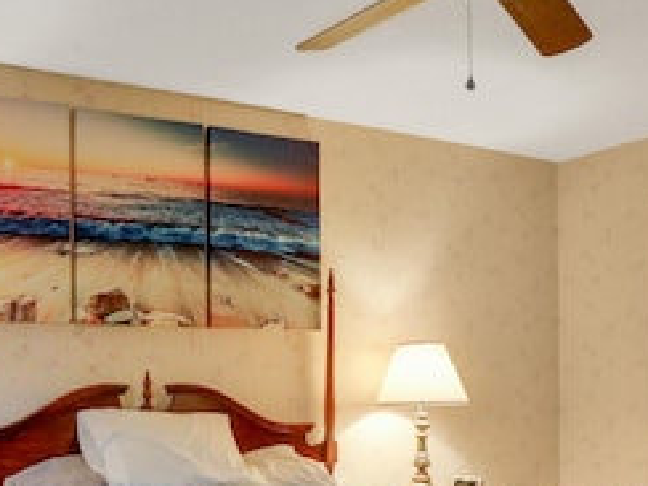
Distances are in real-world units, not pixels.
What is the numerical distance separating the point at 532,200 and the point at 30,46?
3.16m

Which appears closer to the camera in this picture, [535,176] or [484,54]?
[484,54]

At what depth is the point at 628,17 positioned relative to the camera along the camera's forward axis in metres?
3.59

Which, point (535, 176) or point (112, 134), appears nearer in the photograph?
point (112, 134)

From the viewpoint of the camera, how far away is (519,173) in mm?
5543

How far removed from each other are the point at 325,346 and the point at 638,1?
6.50 feet

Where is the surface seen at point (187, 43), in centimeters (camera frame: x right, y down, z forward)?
(-54, -75, 356)

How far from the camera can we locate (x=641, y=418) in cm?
512

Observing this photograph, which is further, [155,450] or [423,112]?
[423,112]

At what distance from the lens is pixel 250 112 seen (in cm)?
439

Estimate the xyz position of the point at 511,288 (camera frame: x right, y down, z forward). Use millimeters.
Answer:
(1023, 277, 5398)

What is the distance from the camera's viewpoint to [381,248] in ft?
15.8

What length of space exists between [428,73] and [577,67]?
599mm

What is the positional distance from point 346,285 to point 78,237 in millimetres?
1483

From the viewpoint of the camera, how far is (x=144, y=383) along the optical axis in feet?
12.7

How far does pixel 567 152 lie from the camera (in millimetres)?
5538

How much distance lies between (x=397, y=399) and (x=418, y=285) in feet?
2.67

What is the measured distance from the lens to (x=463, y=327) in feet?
16.9

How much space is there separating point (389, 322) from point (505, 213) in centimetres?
106

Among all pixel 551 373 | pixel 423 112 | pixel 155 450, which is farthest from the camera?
pixel 551 373

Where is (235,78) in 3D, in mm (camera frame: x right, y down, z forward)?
(-396, -693, 3988)

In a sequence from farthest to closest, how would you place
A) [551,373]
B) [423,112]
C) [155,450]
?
[551,373] > [423,112] > [155,450]

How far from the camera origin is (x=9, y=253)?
3.53m
